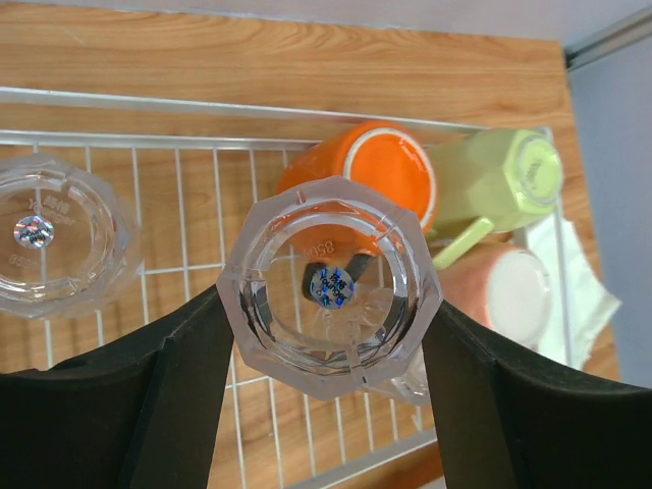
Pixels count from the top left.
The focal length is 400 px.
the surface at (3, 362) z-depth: 25.1 cm.
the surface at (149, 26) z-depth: 30.3 cm.
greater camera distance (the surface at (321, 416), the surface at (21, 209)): The surface at (321, 416).
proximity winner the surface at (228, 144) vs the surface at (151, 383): The surface at (151, 383).
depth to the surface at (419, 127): 42.1 cm.
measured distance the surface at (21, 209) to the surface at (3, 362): 15.1 cm.
